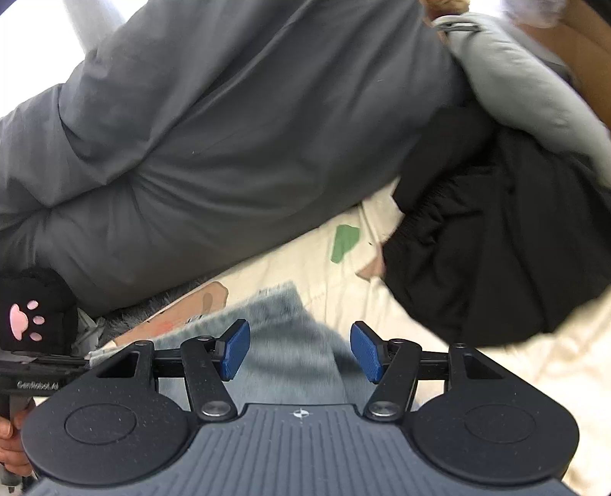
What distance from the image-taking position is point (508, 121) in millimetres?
212

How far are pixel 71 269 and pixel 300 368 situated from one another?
38.6 centimetres

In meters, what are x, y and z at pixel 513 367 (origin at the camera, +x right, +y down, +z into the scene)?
(0.164, 0.091, 0.167)

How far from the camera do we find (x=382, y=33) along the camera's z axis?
0.238m

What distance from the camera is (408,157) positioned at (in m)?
0.286

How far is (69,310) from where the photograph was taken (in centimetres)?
33.6

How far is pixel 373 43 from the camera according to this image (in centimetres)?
24.4

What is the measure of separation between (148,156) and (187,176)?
0.190 ft

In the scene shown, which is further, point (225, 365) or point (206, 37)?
point (206, 37)

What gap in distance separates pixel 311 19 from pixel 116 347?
484mm

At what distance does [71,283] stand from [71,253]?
5.5cm

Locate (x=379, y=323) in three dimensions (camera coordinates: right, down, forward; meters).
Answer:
(0.066, 0.067, 0.245)

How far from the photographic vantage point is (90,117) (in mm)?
260

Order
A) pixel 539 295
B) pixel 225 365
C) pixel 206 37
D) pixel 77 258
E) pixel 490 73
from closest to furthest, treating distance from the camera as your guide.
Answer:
pixel 225 365, pixel 539 295, pixel 490 73, pixel 206 37, pixel 77 258

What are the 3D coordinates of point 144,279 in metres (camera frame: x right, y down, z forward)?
(-0.225, 0.041, 0.357)

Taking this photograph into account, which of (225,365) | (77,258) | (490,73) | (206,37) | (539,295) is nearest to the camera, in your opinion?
(225,365)

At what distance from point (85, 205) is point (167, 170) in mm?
144

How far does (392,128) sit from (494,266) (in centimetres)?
17.4

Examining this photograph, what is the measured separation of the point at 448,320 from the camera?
213 mm

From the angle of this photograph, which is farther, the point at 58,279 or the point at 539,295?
the point at 58,279

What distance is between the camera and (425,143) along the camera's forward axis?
0.267m

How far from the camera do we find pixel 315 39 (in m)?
0.243

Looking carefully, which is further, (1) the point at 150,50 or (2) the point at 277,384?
(1) the point at 150,50
